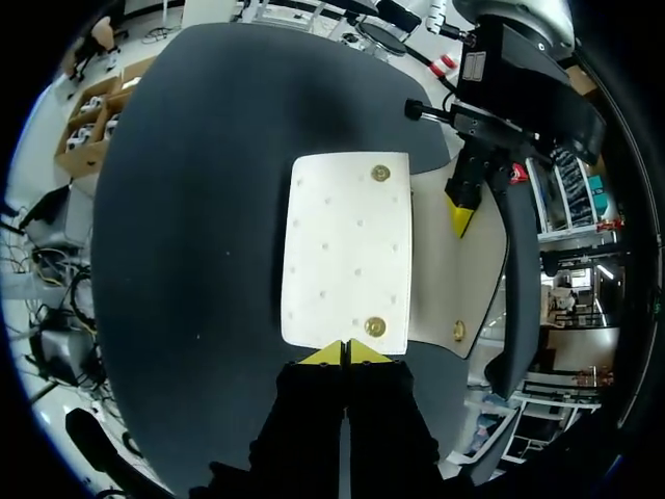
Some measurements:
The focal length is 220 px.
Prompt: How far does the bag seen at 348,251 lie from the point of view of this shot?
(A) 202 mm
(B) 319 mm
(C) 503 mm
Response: (A) 202 mm

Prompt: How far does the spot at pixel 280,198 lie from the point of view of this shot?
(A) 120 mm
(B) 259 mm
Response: (B) 259 mm

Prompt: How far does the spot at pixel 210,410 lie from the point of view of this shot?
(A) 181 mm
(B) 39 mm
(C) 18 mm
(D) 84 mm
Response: (A) 181 mm

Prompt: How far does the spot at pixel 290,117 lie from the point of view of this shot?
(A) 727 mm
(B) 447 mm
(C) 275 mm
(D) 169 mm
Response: (C) 275 mm

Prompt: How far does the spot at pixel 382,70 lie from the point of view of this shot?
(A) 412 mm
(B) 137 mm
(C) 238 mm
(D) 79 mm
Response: (A) 412 mm

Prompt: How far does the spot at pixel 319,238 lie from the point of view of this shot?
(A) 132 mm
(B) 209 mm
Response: (B) 209 mm

